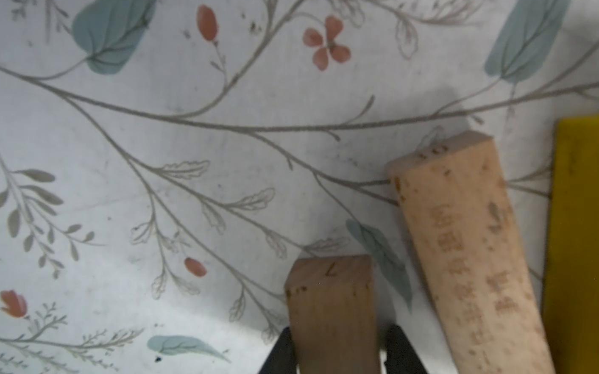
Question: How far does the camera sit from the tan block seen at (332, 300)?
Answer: 7.9cm from the camera.

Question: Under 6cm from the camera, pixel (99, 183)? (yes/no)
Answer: No

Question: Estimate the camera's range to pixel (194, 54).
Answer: Looks like 8.3cm.

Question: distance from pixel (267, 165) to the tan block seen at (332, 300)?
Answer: Around 4.1cm.

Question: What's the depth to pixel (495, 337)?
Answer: 7.1cm.

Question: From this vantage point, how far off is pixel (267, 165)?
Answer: 8.7cm or so.

